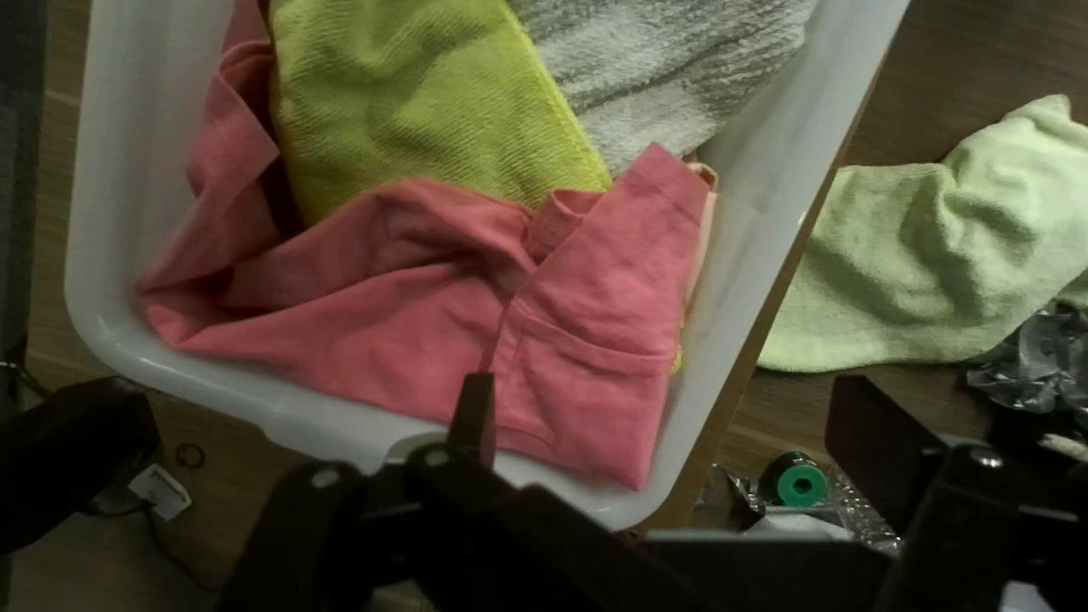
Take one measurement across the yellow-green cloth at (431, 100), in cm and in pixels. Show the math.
Physical span ≈ 11.5 cm
Opposite edges: (272, 114), (558, 89)
Apparent span = √((558 − 272)² + (114 − 89)²) = 287 px
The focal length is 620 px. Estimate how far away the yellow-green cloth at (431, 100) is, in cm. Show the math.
Depth = focal length × physical span ÷ apparent span = 620 × 11.5 ÷ 287 = 24.8 cm
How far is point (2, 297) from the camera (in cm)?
148.5
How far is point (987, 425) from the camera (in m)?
0.62
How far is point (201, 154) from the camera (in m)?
0.24
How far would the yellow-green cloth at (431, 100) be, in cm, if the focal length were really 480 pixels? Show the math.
Depth = focal length × physical span ÷ apparent span = 480 × 11.5 ÷ 287 = 19.2 cm
